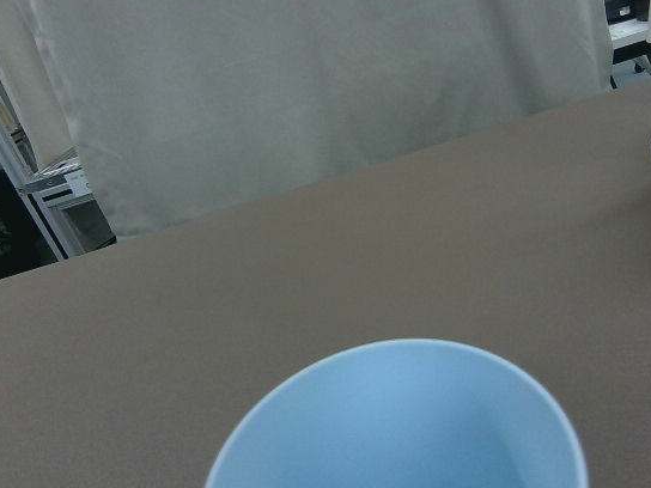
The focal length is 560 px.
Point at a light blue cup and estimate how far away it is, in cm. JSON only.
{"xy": [412, 413], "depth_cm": 15.9}
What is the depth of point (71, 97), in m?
1.041
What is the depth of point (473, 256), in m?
0.334
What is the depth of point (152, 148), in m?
1.086
